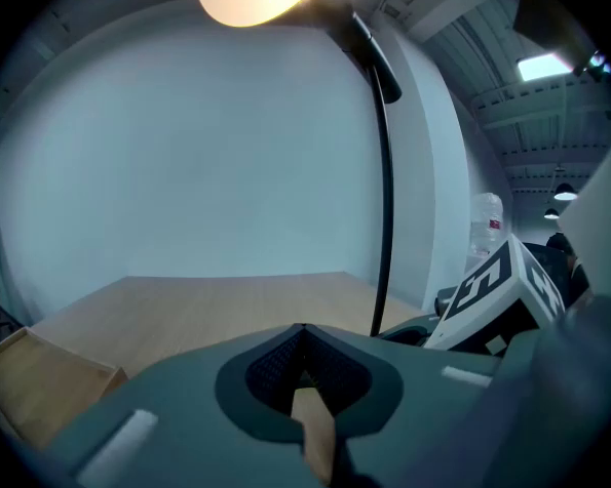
**What distance is the thin stem at (387, 192) from the camera at? No need to be exact.**
149mm.

**Tell me which of pixel (348, 316) and pixel (341, 164) sits nearer to the lens.**
Pixel (348, 316).

**So how far away from us is pixel (237, 293) in this picture? No need to be exact.**
435mm.

**I want to know how far pixel (213, 276) is from the camera. No need to be exact.**
561mm.

**Give the 3D distance separating pixel (348, 316) and the thin stem at (387, 192). No need to be exact.**
295mm.

**How far away from the viewer does pixel (426, 216) sit? No need to be exact.**
610mm.

**Could you work out the distance between pixel (238, 180) and pixel (237, 293)? No need to be exact.**
422mm.

